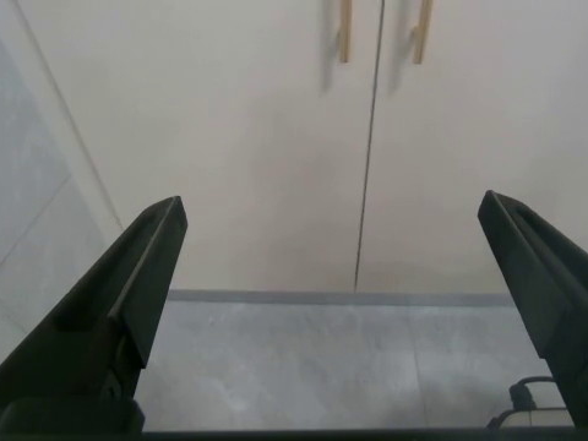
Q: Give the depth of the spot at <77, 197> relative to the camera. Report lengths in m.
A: The spot at <77, 197> sits about 0.592 metres away.
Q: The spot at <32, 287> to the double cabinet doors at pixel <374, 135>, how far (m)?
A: I get 0.461 metres.
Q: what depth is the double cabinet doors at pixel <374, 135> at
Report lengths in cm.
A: 50.0 centimetres from the camera.
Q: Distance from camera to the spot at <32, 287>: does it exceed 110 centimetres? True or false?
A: False.
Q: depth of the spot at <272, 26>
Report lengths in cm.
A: 41.5 centimetres or so.
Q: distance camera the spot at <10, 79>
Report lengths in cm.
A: The depth is 46.3 centimetres.
